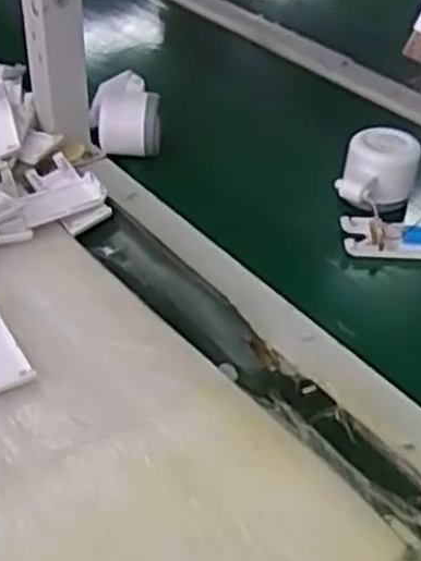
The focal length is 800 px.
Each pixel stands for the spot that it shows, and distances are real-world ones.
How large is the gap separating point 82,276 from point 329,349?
19.2cm

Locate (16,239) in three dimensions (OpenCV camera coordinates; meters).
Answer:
(-0.156, -0.033, 0.634)

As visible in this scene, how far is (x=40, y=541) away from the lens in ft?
1.354

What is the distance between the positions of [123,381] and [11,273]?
15.2 centimetres

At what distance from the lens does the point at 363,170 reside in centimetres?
68.5

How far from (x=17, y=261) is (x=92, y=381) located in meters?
0.153

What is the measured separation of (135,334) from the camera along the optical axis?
0.554 meters

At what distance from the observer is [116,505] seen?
0.431m

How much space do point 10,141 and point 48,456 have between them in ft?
1.155

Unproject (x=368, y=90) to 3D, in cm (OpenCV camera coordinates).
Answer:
(17.0, -20.6, 92.2)

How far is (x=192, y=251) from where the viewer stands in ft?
2.168

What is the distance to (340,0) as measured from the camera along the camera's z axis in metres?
1.436

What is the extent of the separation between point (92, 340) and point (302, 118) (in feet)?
2.660

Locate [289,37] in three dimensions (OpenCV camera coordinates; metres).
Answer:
(0.092, -0.290, 1.000)

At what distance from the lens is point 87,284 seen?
0.599 metres

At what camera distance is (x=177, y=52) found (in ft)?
4.020

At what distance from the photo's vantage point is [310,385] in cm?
53.2

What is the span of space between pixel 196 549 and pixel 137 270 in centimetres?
24.5
